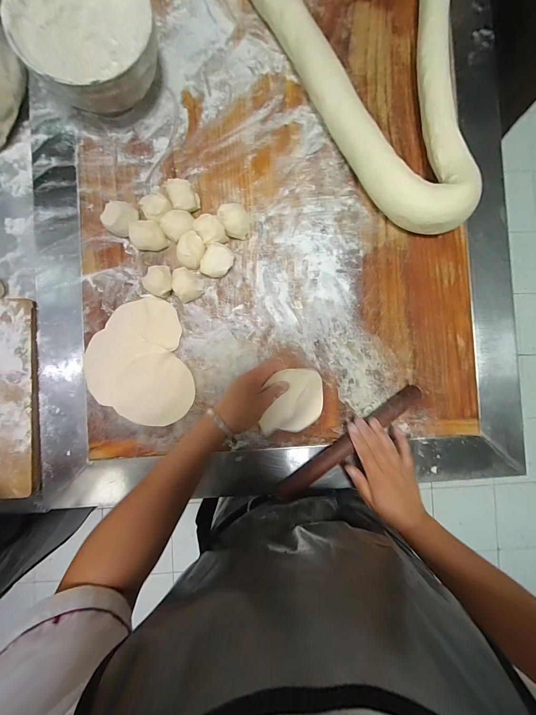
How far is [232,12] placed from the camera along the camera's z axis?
0.468m

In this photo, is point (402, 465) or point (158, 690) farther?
point (402, 465)

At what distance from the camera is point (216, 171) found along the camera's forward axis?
1.515 ft

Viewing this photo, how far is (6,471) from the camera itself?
43.1cm

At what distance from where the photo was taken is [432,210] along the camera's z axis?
417 millimetres

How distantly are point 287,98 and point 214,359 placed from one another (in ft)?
1.513

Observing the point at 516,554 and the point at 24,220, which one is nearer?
the point at 24,220

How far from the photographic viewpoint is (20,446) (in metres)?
0.432

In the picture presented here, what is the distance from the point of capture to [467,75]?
47.0 centimetres

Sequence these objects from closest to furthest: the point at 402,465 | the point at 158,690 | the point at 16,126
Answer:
the point at 158,690, the point at 402,465, the point at 16,126

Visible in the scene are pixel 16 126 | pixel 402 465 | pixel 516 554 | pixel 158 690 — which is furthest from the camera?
pixel 516 554

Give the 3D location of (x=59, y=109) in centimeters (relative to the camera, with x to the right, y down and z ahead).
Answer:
(-34.3, -40.8, 45.2)

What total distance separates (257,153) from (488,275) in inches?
17.49

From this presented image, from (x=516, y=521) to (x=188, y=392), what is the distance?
1733 millimetres

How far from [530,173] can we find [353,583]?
193.8 cm

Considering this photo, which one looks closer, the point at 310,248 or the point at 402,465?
the point at 402,465

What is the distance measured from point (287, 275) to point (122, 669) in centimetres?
45.7

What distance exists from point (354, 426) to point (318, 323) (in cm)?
17.5

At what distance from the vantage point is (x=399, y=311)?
1.528 ft

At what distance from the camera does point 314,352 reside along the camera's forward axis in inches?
18.06

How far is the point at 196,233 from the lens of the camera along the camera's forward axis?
0.432 metres

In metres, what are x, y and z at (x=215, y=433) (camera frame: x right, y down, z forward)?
(-0.064, 0.093, 0.335)

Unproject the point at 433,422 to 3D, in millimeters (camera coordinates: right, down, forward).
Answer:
(278, 109, 462)
